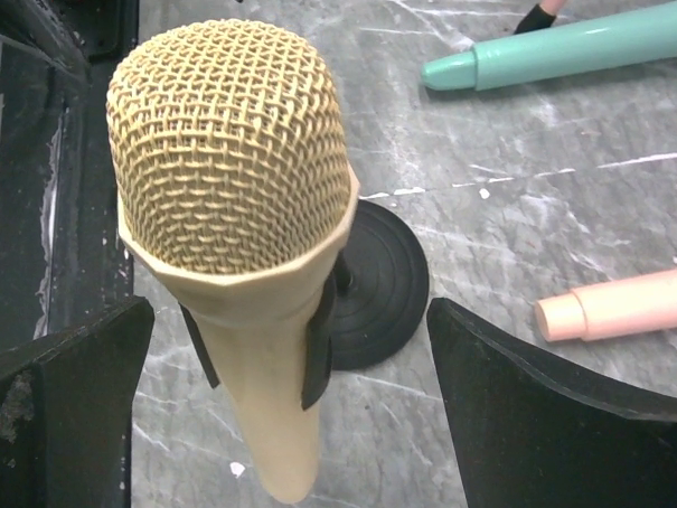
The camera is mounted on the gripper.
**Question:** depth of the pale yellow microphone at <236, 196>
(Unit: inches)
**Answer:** approx. 3.1 inches

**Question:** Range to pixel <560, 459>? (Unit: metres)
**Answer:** approx. 0.074 metres

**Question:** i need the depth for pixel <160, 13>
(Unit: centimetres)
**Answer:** approx. 40.7 centimetres

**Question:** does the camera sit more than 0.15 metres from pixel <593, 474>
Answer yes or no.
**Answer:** no

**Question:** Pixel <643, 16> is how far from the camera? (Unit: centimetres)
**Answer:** approx. 32.2 centimetres

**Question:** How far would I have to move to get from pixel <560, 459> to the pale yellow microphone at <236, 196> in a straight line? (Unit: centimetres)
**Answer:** approx. 6.4 centimetres

